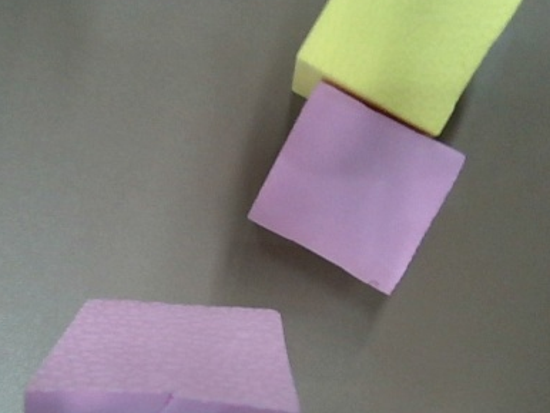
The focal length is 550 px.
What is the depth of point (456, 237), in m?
0.273
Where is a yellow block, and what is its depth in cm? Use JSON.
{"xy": [416, 12], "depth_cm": 20.2}
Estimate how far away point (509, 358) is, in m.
0.282
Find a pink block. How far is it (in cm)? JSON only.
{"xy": [356, 187], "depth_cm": 21.2}
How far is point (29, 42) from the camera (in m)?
0.263
